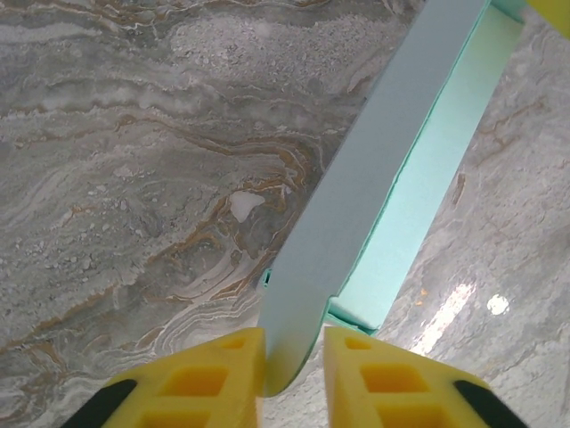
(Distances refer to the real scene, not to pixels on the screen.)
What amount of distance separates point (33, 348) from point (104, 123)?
134 mm

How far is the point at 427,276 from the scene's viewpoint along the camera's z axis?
8.94 inches

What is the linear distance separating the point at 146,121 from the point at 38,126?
0.063 metres

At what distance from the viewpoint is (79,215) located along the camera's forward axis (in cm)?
20.4

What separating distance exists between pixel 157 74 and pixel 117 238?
0.110 m

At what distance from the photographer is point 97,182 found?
0.686 ft

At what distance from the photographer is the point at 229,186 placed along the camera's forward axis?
0.722 ft

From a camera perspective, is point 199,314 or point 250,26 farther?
point 250,26

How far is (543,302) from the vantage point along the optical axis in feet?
0.771

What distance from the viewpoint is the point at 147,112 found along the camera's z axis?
0.222 meters

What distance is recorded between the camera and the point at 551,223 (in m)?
0.248

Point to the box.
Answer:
[356, 196]

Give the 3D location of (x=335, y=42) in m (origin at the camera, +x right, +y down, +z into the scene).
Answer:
(0.033, -0.125, 0.253)

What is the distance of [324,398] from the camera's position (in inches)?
8.00

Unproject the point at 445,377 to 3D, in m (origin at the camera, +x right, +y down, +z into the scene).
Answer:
(0.029, 0.030, 0.064)

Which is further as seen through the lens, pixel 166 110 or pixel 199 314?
pixel 166 110

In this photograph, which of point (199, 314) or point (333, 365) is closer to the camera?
point (333, 365)
